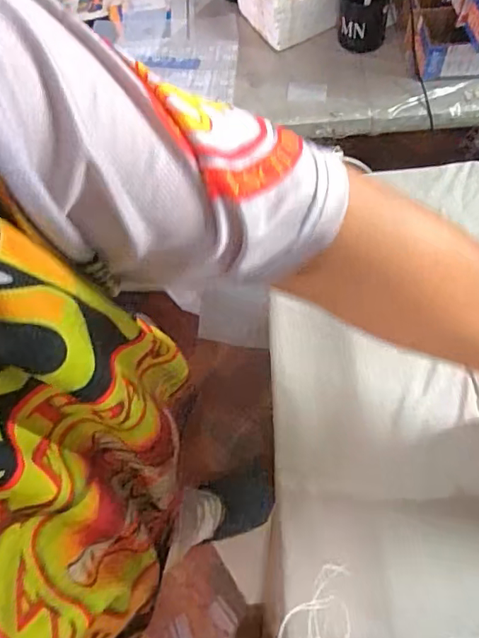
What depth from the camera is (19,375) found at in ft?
0.950

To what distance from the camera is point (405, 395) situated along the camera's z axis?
18.14 inches

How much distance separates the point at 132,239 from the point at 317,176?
0.094m

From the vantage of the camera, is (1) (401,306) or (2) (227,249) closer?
(2) (227,249)

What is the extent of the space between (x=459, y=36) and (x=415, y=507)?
62.8 cm

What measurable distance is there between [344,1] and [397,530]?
714 mm

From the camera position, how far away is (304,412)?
1.559 feet

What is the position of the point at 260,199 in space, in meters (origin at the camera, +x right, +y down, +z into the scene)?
(0.010, -0.058, 0.231)

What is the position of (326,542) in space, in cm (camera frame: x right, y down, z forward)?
(7.1, 16.3, 44.0)

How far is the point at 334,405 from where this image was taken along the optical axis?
1.549 ft

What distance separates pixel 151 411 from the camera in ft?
1.419

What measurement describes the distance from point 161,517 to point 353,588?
31.8cm

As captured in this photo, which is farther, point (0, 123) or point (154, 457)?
point (154, 457)

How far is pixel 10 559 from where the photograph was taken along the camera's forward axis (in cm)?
35.1

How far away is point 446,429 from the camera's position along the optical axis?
1.452ft

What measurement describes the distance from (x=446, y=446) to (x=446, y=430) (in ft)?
0.041

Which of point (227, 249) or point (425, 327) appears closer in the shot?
point (227, 249)

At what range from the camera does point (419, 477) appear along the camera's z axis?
436mm

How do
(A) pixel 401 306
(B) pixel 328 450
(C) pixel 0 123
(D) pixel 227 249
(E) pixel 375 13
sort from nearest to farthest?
(C) pixel 0 123 → (D) pixel 227 249 → (A) pixel 401 306 → (B) pixel 328 450 → (E) pixel 375 13

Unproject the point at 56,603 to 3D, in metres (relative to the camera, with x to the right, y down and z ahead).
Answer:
(-0.113, 0.171, 0.390)

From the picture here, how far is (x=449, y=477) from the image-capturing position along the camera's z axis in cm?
43.0

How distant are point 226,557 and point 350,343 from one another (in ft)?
2.899

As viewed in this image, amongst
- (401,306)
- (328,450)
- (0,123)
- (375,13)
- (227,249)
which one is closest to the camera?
(0,123)
